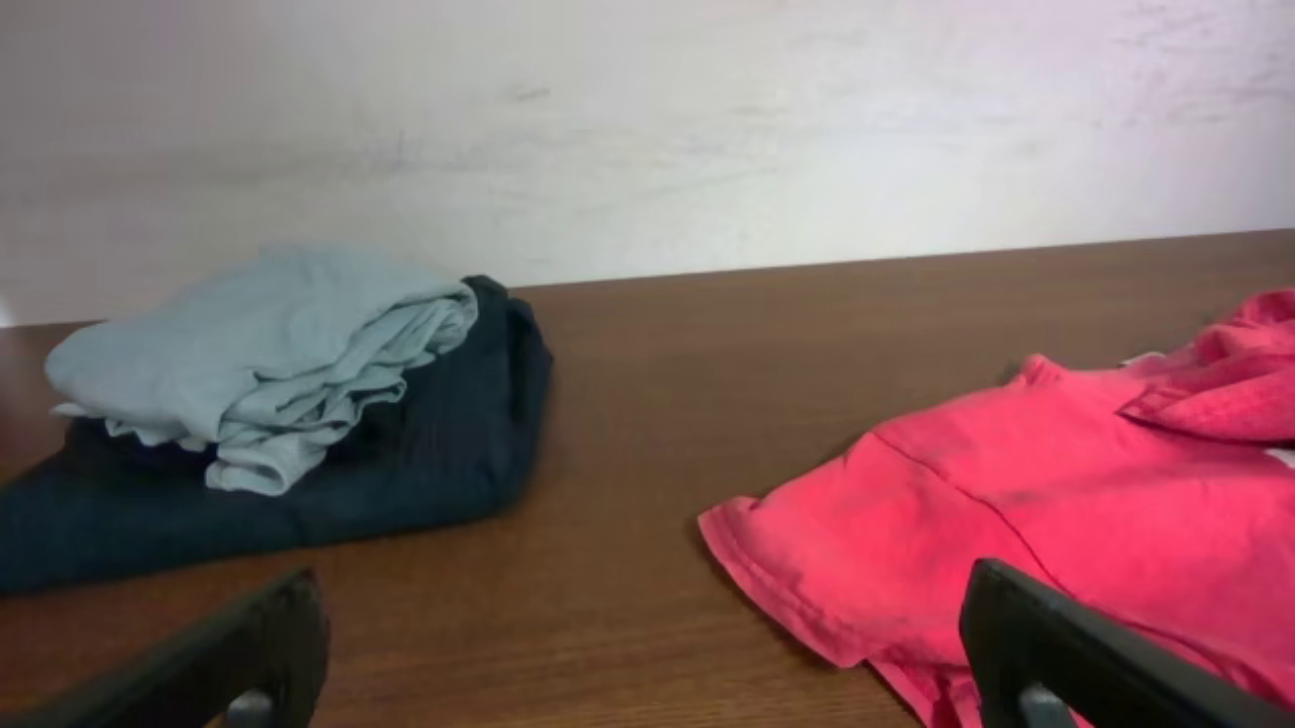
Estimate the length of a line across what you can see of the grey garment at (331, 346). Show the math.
True span ≈ 19.9 cm
Opposite edges: (132, 432), (469, 287)
Apparent span = √((469 - 132)² + (432 - 287)²) = 367 px
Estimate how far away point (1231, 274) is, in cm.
56.8
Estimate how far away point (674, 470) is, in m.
0.381
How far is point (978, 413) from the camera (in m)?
0.374
